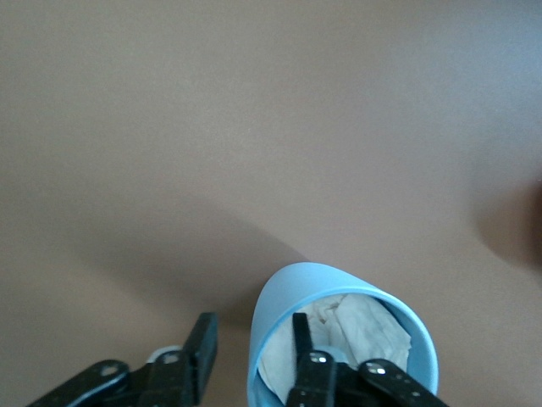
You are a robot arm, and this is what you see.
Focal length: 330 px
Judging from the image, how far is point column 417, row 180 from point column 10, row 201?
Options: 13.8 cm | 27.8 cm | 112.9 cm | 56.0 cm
27.8 cm
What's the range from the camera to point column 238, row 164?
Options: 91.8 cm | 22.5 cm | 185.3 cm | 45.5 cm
22.5 cm
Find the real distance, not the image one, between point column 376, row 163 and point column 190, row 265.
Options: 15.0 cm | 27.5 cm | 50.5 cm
15.0 cm
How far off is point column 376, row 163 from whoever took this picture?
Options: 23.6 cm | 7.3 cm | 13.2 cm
23.6 cm
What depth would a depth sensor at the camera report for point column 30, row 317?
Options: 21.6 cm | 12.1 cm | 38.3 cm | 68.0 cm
21.6 cm
